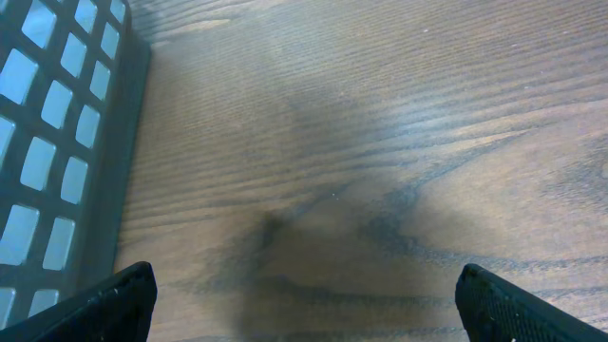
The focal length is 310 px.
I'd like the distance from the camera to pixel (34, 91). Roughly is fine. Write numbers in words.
fifteen centimetres

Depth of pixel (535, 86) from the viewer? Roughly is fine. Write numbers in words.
nineteen centimetres

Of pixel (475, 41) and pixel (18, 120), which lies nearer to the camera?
pixel (18, 120)

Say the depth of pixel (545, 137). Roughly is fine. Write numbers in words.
eighteen centimetres

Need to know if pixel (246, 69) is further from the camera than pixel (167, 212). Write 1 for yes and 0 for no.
1

